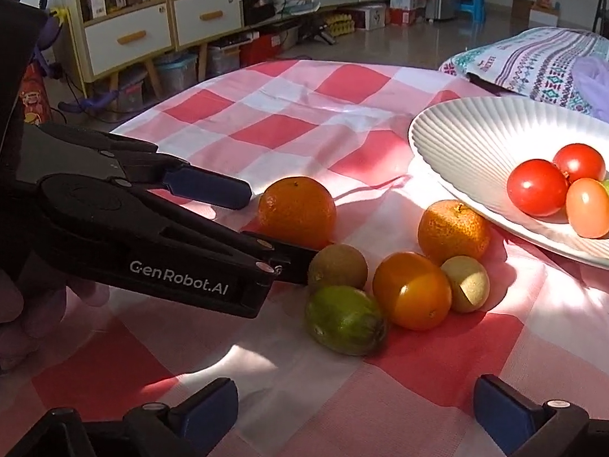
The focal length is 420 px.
Q: Can you tell me which is farther away, the white ribbed plate or the small brown kiwi-like fruit near (338, 267)?
A: the white ribbed plate
Q: Can the hand, opened 2 inches, get around the oval green lime-like fruit near (345, 321)? Yes or no?
A: yes
